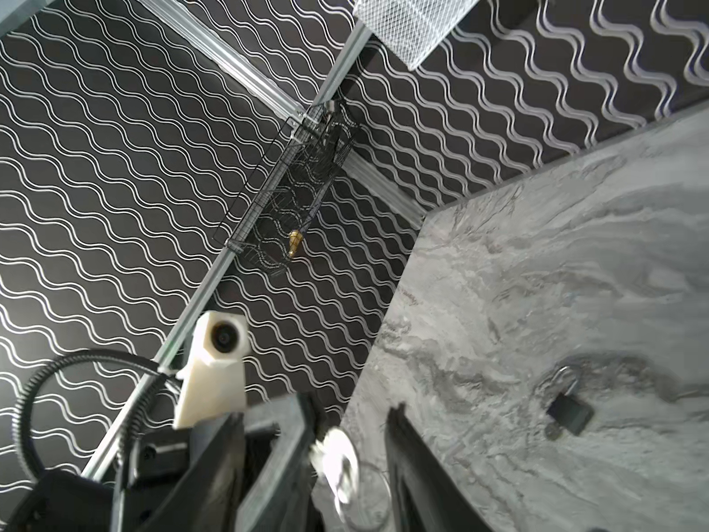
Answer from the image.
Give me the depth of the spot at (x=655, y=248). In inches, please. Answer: 14.8 in
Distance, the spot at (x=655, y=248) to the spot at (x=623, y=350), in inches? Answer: 4.6 in
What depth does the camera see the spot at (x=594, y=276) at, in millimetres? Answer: 410 mm
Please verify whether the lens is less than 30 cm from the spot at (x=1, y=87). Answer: no
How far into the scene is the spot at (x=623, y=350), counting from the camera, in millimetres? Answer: 349 mm
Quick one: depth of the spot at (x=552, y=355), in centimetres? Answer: 39.8 cm
